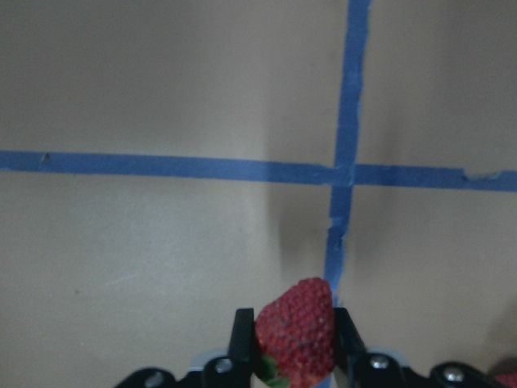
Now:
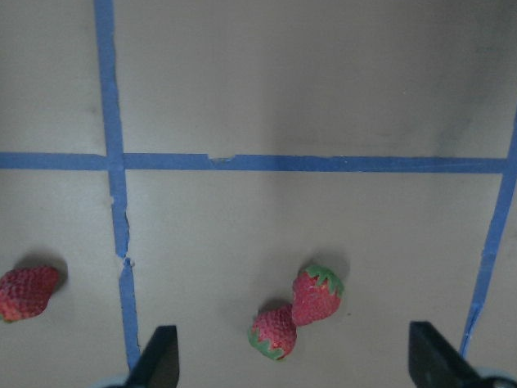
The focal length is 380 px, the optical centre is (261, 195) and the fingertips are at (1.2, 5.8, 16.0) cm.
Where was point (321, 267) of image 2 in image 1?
out of view
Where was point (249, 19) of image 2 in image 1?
out of view
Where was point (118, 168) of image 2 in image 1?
[345, 182]
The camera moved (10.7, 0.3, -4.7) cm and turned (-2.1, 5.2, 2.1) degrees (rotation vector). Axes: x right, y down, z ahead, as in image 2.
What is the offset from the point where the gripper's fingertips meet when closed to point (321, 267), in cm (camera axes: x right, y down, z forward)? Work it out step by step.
In image 1: out of view, so can't triangulate
Depth ~ 23.9 cm
Right of the camera = (x - centre x) * depth / focal length = (321 - 261) * 23.9 / 380 = 3.8 cm
Down from the camera = (y - centre y) * depth / focal length = (267 - 195) * 23.9 / 380 = 4.5 cm
Offset = (right, down, depth) - fingertips = (3.8, 4.5, 23.9) - (1.2, 5.8, 16.0) = (2.6, -1.3, 7.9) cm
Between the fingers? no
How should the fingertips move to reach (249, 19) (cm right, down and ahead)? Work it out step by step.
In image 1: out of view, so can't triangulate
Depth ~ 20.3 cm
Right of the camera = (x - centre x) * depth / focal length = (249 - 261) * 20.3 / 380 = -0.6 cm
Down from the camera = (y - centre y) * depth / focal length = (19 - 195) * 20.3 / 380 = -9.4 cm
Offset = (right, down, depth) - fingertips = (-0.6, -9.4, 20.3) - (1.2, 5.8, 16.0) = (-1.8, -15.2, 4.3) cm
Between the fingers? no
